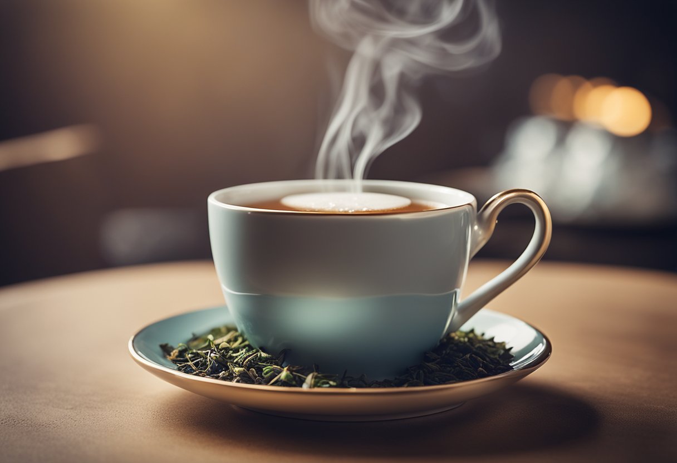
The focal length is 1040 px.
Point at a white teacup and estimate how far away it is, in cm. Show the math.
Position in the image: (357, 272)
Endpoints: (219, 277), (541, 256)
Size in the image = sqrt((541 - 219)**2 + (277 - 256)**2) = 323 px
Real size ~ 11.1 cm
Depth = focal length * real size / size in the image = 1040 * 11.1 / 323 = 35.7 cm
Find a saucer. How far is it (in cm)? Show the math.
Position in the image: (338, 398)
Endpoints: (132, 357), (538, 368)
Size in the image = sqrt((538 - 132)**2 + (368 - 357)**2) = 406 px
Real size ~ 13.0 cm
Depth = focal length * real size / size in the image = 1040 * 13.0 / 406 = 33.3 cm
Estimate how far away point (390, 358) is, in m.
0.365
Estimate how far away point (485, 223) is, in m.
0.387
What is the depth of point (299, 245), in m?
0.348
